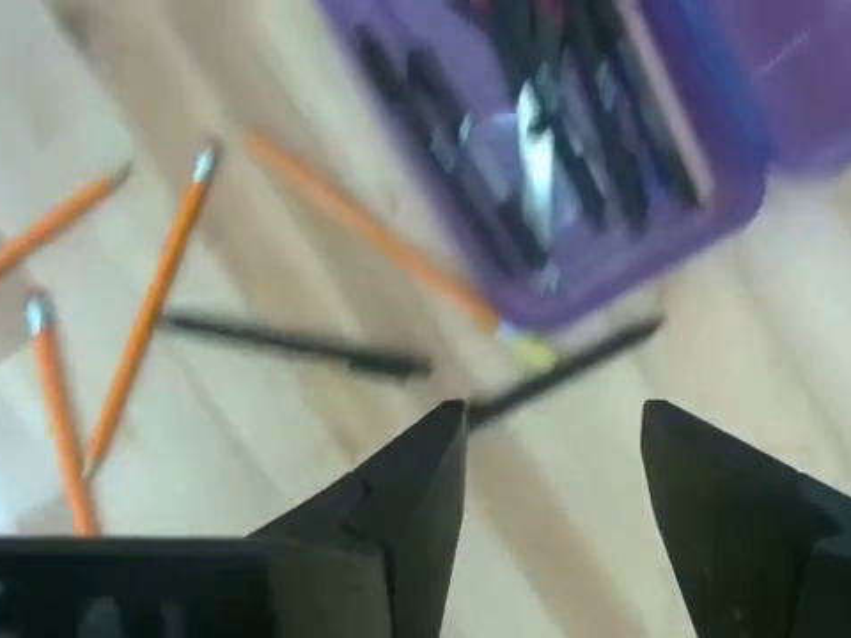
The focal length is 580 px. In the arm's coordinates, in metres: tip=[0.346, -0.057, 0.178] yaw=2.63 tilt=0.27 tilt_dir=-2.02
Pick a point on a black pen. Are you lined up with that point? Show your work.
Black pen: at (564, 371)
Going straight down, the gripper lands at: (530, 328)
Error right in the picture ≈ 0.017 m
Error up in the picture ≈ -0.022 m
Picture right, in the arm's axes = (cos(yaw), sin(yaw)) = (cos(2.63), sin(2.63)) = (-0.872, 0.490)
Picture up, in the arm's axes = (-sin(yaw), cos(yaw)) = (-0.490, -0.872)
Move = error right * picture right + error up * picture up = 0.017 * (-0.872, 0.490) + (-0.022) * (-0.490, -0.872) = (-0.004, 0.028) m
Goal = tip + move = (0.346, -0.057) + (-0.004, 0.028) = (0.342, -0.029) m
Length of the move = sqrt((-0.004)^2 + 0.028^2) = 0.028 m
Lined up (within 0.02 m)? 0.028 >= 0.02, so no
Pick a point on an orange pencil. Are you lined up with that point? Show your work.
Orange pencil: at (366, 233)
Going straight down, the gripper lands at: (530, 328)
Error right in the picture ≈ -0.085 m
Error up in the picture ≈ 0.049 m
Picture right, in the arm's axes = (cos(yaw), sin(yaw)) = (cos(2.63), sin(2.63)) = (-0.872, 0.490)
Picture up, in the arm's axes = (-sin(yaw), cos(yaw)) = (-0.490, -0.872)
Move = error right * picture right + error up * picture up = -0.085 * (-0.872, 0.490) + 0.049 * (-0.490, -0.872) = (0.050, -0.084) m
Goal = tip + move = (0.346, -0.057) + (0.050, -0.084) = (0.396, -0.141) m
Length of the move = sqrt(0.050^2 + (-0.084)^2) = 0.098 m
Lined up (within 0.02 m)? 0.098 >= 0.02, so no
